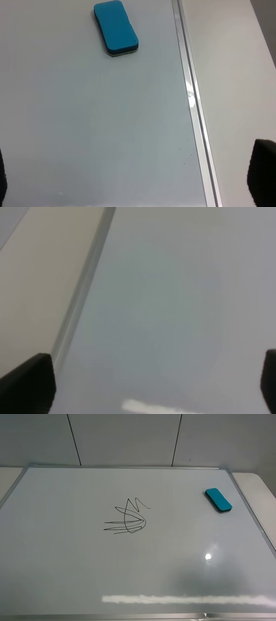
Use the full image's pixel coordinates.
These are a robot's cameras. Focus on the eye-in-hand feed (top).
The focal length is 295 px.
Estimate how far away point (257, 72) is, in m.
0.493
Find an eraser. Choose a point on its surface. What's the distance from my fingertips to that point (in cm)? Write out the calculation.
Where the fingertips would meet: at (127, 170), depth: about 12.0 cm
Eraser: at (116, 27), depth: about 49.2 cm
Forward = object depth - fingertip depth = 49.2 - 12.0 = 37.2 cm
Right of the fingertips: about -1.1 cm
Down from the fingertips: about -14.4 cm
Total distance = sqrt(forward^2 + right^2 + down^2) = sqrt(37.2^2 + (-1.1)^2 + (-14.4)^2) = 39.9 cm
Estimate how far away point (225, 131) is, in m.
0.428
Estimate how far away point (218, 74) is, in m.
0.488
